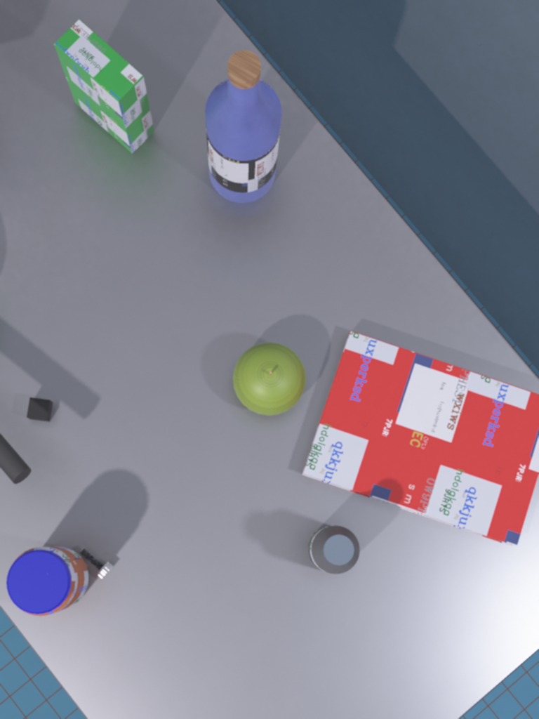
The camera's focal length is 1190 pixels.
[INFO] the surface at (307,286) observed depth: 4.4 ft
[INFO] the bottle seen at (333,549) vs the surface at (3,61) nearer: The bottle seen at (333,549)
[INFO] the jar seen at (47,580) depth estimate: 3.8 ft
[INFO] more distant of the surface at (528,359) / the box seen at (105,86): The surface at (528,359)
